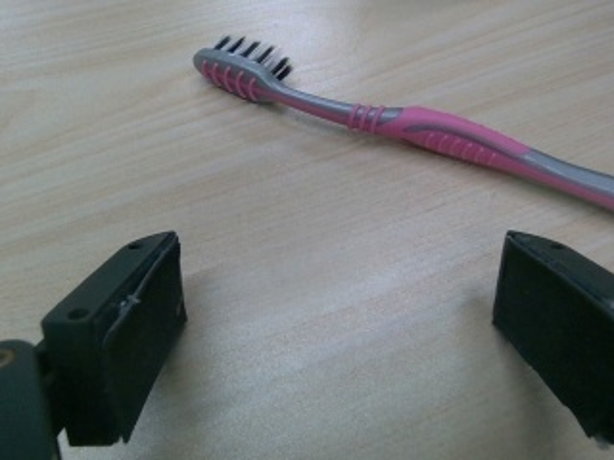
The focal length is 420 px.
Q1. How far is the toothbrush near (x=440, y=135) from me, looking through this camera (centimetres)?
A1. 12.2 centimetres or so.

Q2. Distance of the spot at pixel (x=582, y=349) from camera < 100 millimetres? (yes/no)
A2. yes

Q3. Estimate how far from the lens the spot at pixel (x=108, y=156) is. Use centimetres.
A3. Around 12.7 centimetres.

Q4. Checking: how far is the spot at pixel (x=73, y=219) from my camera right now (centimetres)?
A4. Approximately 11.6 centimetres.

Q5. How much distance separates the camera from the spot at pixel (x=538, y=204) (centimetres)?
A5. About 12.3 centimetres.

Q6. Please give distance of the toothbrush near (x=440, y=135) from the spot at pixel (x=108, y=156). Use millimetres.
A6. About 101 millimetres, straight-line.

